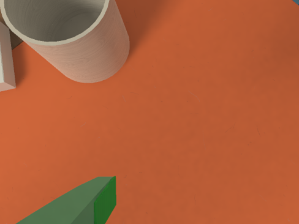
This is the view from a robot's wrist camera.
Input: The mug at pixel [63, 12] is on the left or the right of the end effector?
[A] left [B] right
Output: A
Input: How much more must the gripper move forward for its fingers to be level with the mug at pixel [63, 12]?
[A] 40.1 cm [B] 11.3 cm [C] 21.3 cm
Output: C
